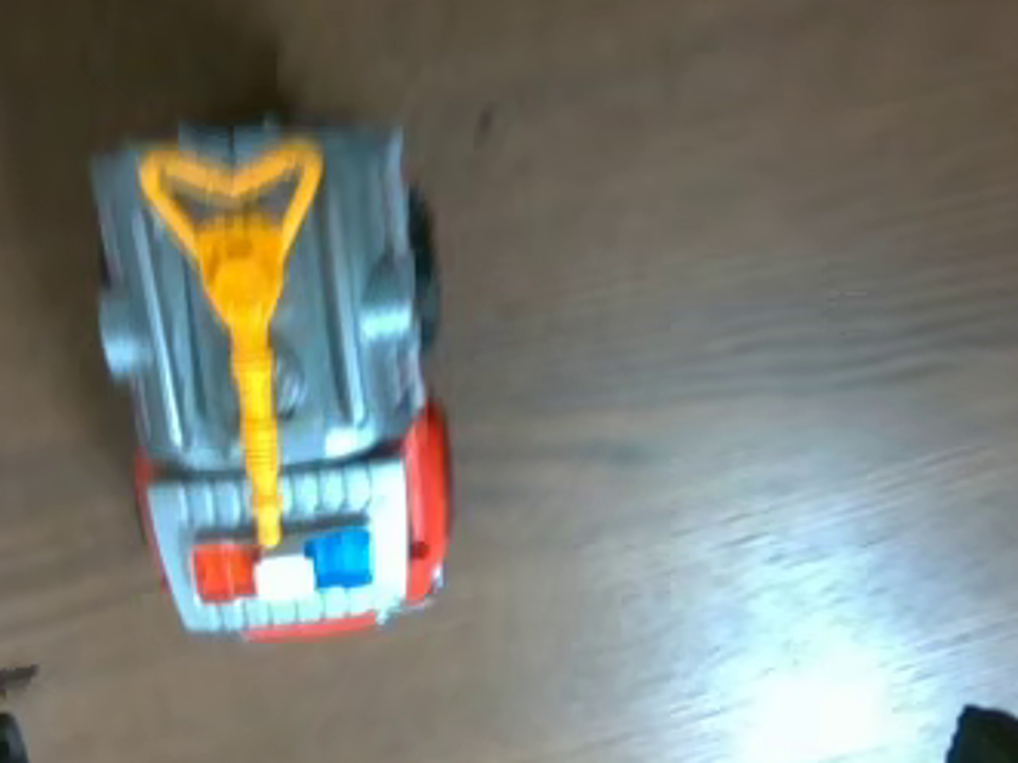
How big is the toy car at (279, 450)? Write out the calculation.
Real size ≈ 8.1 cm
Opposite edges: (255, 128), (293, 637)
Size in the image = √((293 - 255)² + (637 - 128)²) = 510 px
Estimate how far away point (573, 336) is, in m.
0.23
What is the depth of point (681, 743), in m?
0.26
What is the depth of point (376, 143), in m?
0.15
